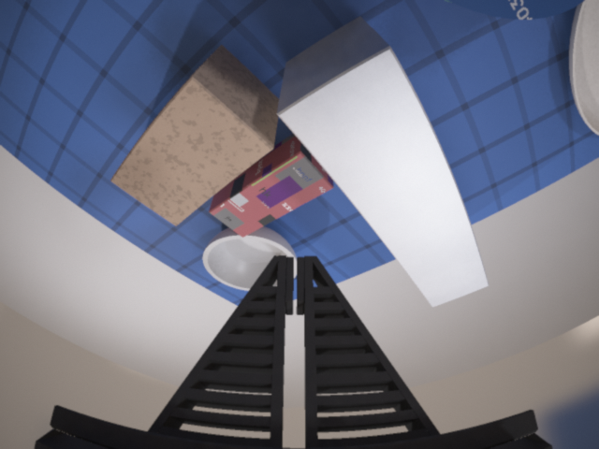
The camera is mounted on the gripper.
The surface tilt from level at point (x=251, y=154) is 0 degrees.
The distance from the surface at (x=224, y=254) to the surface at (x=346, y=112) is 19.6 centimeters.
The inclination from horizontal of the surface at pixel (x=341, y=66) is 90 degrees.
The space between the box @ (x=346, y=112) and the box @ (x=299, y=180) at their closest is 1.7 centimeters.
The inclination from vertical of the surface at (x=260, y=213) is 90 degrees.
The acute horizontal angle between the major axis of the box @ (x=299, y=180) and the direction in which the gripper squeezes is 39 degrees.
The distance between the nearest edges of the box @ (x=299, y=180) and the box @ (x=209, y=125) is 1.8 centimeters.
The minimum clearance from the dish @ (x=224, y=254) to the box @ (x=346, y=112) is 7.9 centimeters.
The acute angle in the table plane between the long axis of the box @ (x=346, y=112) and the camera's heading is 37 degrees.
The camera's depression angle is 43 degrees.
